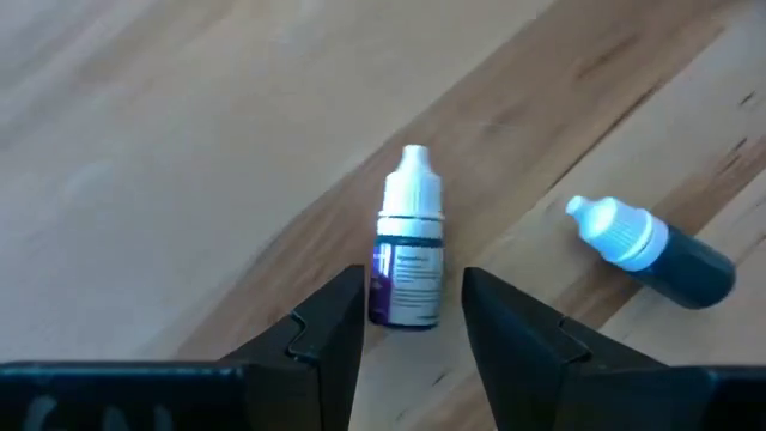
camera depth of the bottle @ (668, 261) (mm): 109
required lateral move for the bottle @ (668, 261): right
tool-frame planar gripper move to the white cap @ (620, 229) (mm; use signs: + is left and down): -56, -15
